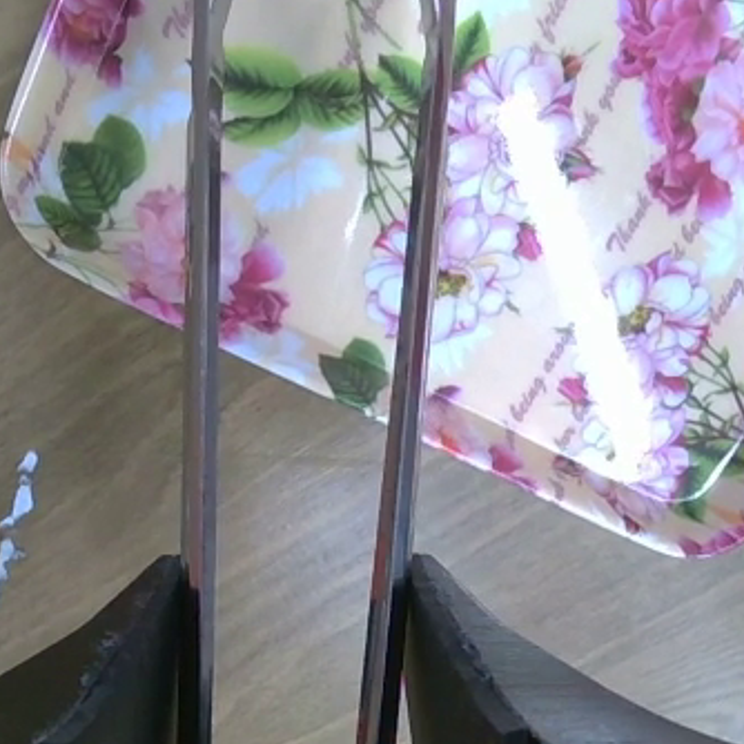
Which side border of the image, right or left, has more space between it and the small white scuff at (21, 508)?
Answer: Right.
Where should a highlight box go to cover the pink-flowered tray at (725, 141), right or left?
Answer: Right.
